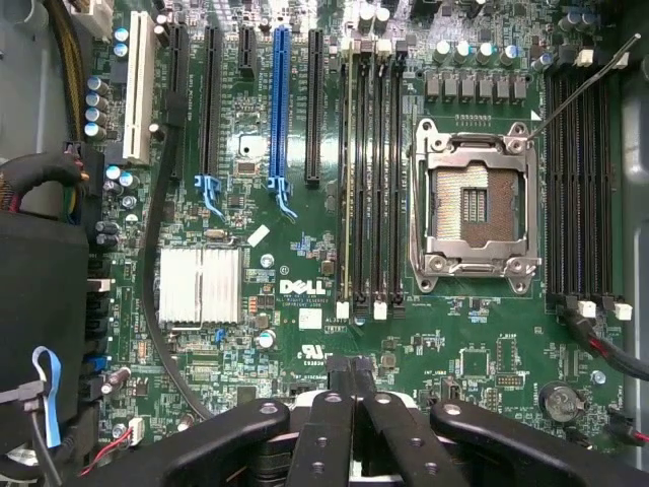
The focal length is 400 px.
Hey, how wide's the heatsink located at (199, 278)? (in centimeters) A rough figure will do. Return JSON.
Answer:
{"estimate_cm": 4}
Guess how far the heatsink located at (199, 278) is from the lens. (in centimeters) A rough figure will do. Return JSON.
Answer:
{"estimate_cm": 23}
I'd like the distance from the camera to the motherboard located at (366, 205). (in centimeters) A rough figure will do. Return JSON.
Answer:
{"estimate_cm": 23}
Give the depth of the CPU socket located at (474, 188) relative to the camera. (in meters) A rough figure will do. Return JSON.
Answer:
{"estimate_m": 0.23}
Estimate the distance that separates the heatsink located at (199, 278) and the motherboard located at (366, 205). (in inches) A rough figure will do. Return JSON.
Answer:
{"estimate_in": 4}
